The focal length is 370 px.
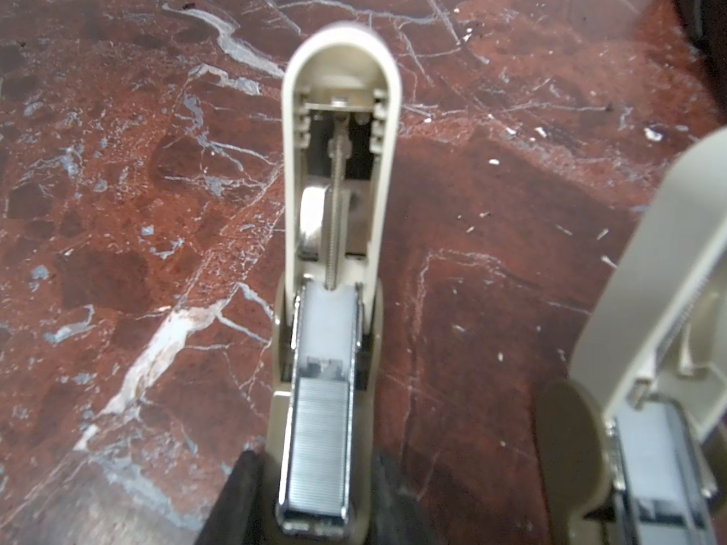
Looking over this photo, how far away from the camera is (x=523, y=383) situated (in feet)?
0.382

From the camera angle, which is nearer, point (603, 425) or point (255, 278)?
point (603, 425)

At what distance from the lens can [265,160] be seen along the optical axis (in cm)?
14.2

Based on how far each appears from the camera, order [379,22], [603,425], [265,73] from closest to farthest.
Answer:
[603,425] → [265,73] → [379,22]

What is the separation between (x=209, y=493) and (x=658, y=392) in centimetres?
10.9

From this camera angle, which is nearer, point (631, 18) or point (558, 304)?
point (558, 304)

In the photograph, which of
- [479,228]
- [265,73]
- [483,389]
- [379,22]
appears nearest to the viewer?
[483,389]

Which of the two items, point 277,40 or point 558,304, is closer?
point 558,304

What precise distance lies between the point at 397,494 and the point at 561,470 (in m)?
0.045

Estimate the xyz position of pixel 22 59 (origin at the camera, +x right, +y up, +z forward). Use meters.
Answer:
(-0.166, 0.097, 0.156)

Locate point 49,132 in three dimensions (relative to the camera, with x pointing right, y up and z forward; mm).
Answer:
(-134, 56, 139)

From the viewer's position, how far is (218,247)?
0.125m

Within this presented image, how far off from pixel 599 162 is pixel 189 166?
6.18 inches

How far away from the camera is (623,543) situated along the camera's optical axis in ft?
0.287

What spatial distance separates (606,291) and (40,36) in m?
0.255

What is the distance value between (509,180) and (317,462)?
0.379ft

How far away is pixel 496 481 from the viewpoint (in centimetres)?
10.5

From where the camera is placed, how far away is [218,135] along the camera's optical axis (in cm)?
14.6

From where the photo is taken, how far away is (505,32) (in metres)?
0.185

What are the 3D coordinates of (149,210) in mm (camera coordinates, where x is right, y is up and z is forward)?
(-80, 21, 128)

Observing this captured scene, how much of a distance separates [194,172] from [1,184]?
0.252 feet

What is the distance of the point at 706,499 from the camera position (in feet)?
0.296

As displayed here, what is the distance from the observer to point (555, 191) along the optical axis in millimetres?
147
